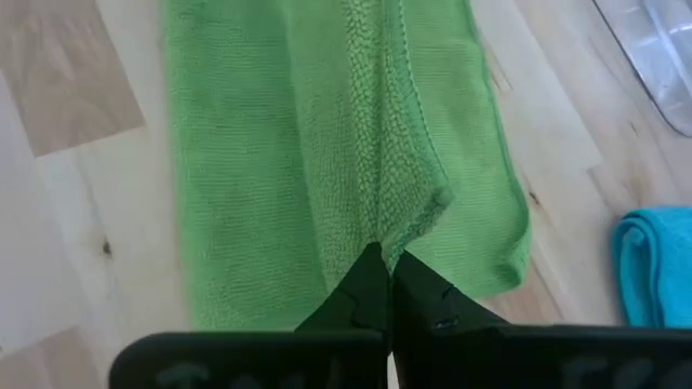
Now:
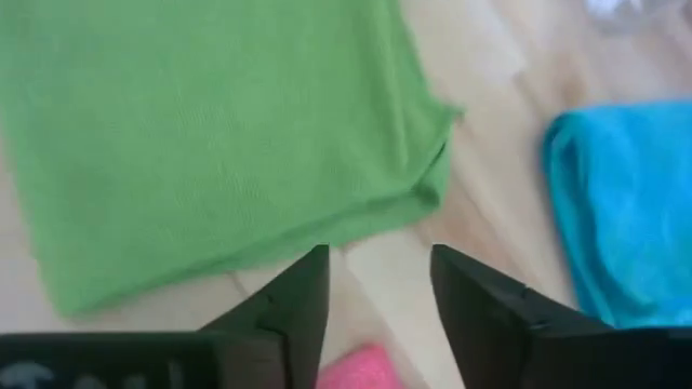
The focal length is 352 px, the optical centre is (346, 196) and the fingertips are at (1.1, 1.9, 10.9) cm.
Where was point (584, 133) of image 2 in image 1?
[658, 234]
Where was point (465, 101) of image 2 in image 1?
[544, 191]
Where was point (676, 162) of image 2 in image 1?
out of view
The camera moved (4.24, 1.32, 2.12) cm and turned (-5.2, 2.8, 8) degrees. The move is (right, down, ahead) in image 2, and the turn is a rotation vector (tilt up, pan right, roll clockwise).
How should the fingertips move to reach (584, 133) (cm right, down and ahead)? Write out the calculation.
In image 1: (658, 234)
Lens distortion: small
Without the rotation = (658, 234) rotated by (5.2, -2.8, -8) degrees = (628, 160)
Parallax in x = 628 - 584 = 44 px
Pixels from centre = 628 - 346 = 282 px
Depth = (focal length × move right - pixels from centre × move ahead) / parallax = (352 × 4.24 - 282 × 2.12) / 44 = (1492.48 - 597.84) / 44 = 894.64 / 44 = 20.3 cm
Right of the camera ≈ 13.9 cm
Down from the camera ≈ -3.7 cm
Offset = (right, down, depth) - fingertips = (13.9, -3.7, 20.3) - (1.1, 1.9, 10.9) = (12.8, -5.6, 9.4) cm
Between the fingers? no
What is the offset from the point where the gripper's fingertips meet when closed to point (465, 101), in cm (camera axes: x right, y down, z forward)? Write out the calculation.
In image 1: (544, 191)
Lens distortion: small
Without the rotation = (544, 191) rotated by (5.2, -2.8, -8) degrees = (519, 134)
Parallax in x = 519 - 465 = 54 px
Pixels from centre = 519 - 346 = 173 px
Depth = (focal length × move right - pixels from centre × move ahead) / parallax = (352 × 4.24 - 173 × 2.12) / 54 = (1492.48 - 366.76) / 54 = 1125.72 / 54 = 20.8 cm
Right of the camera = (x - centre x) × depth / focal length = (465 - 346) × 20.8 / 352 = 7.0 cm
Down from the camera = (y - centre y) × depth / focal length = (101 - 196) × 20.8 / 352 = -5.6 cm
Offset = (right, down, depth) - fingertips = (7.0, -5.6, 20.8) - (1.1, 1.9, 10.9) = (5.9, -7.5, 9.9) cm
Between the fingers? no
